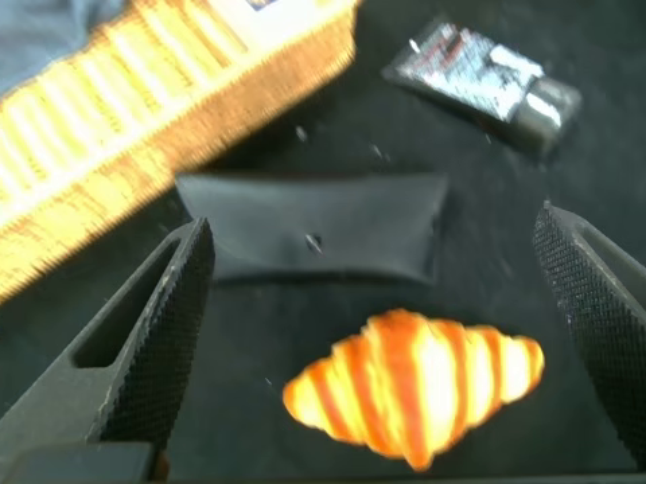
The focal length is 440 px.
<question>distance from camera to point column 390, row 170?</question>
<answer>31.0 centimetres.</answer>
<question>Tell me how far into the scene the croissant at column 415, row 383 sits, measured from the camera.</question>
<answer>22.8 centimetres.</answer>
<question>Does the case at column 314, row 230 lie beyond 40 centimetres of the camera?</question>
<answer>No.</answer>
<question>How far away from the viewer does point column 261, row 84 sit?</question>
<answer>27.9 centimetres.</answer>
